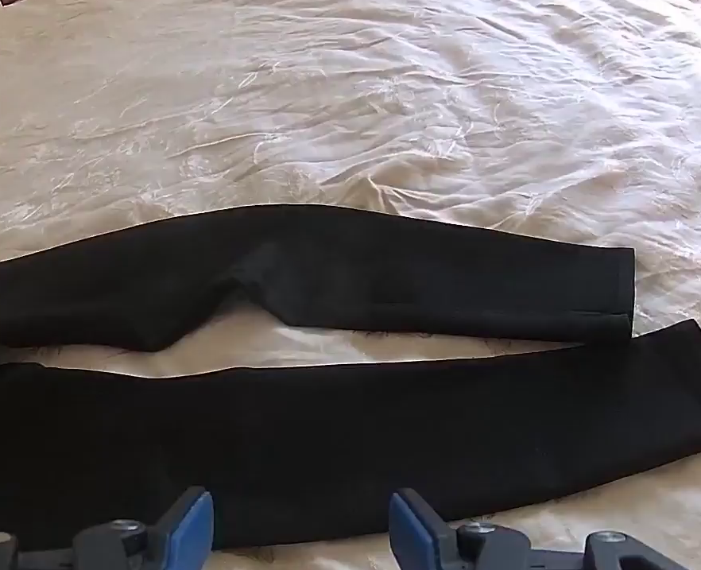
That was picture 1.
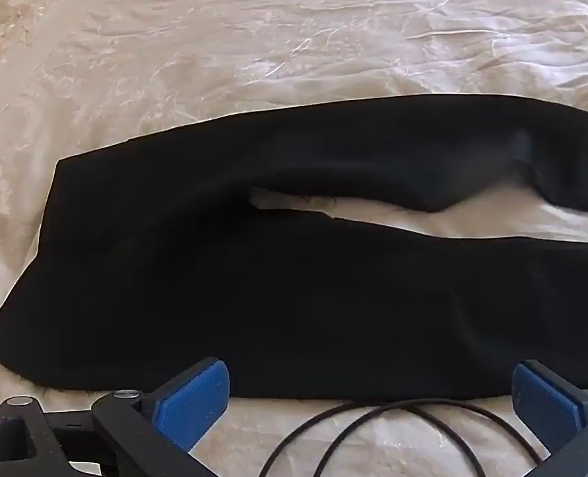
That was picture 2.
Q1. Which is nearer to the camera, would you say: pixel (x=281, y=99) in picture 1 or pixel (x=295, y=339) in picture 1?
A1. pixel (x=295, y=339) in picture 1

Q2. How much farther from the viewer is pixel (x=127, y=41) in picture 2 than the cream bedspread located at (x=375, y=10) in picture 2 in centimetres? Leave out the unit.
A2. 15.0

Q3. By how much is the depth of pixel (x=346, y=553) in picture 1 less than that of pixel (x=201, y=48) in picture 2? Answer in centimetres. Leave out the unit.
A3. 37.1

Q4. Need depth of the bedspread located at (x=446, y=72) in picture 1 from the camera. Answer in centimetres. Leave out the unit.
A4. 68.4

